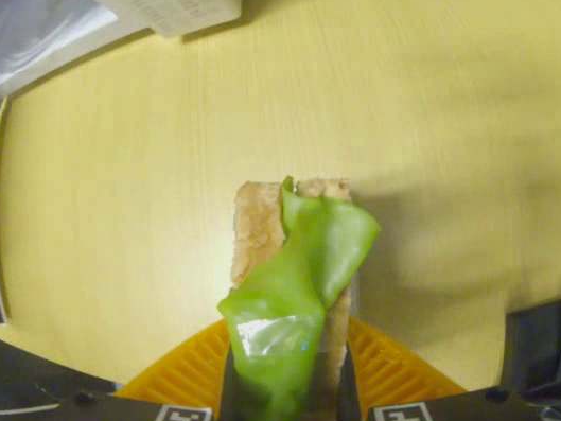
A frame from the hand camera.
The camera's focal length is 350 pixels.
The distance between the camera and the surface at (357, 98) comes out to 9.4 in.
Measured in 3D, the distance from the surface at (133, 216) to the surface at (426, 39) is 12.1 in.
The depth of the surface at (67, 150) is 12.6 in.
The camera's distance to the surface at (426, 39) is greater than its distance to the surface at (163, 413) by 6.2 in.
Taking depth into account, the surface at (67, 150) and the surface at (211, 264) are 9.0 in apart.
